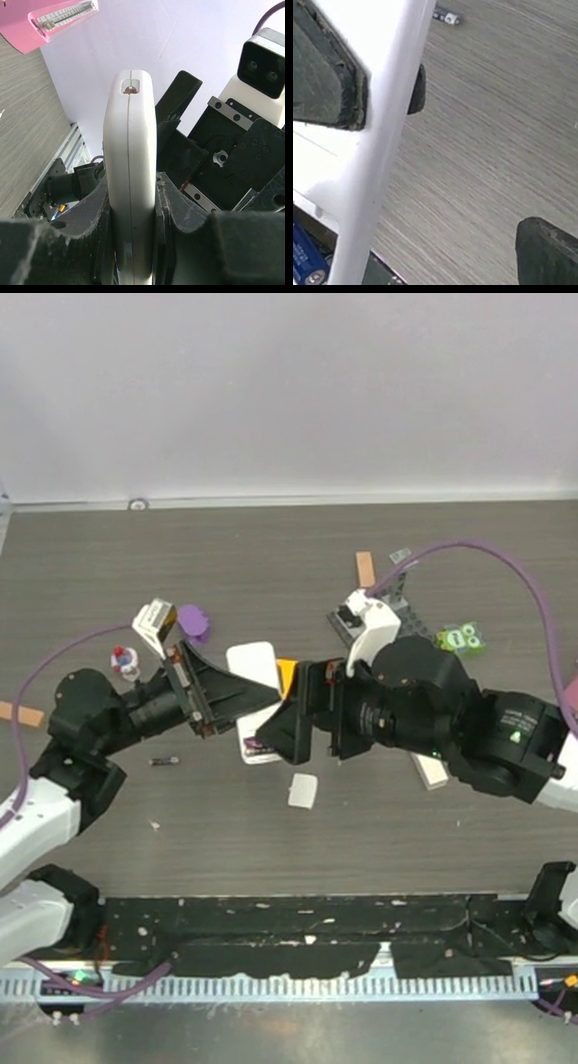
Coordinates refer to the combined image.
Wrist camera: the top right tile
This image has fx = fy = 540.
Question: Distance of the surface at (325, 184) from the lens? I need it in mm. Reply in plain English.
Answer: In this image, the depth of the surface at (325, 184) is roughly 143 mm.

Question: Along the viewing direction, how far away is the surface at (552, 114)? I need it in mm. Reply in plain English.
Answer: Looking through the camera, the surface at (552, 114) is about 390 mm away.

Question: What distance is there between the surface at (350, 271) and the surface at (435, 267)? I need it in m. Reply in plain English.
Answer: distance from the surface at (350, 271) to the surface at (435, 267) is roughly 0.276 m

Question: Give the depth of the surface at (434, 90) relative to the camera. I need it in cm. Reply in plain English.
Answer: The distance from the camera to the surface at (434, 90) is 43.7 cm.

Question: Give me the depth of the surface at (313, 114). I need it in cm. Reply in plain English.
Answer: Measured from the camera, the surface at (313, 114) is 12.9 cm away.

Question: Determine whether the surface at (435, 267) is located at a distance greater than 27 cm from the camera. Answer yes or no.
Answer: yes

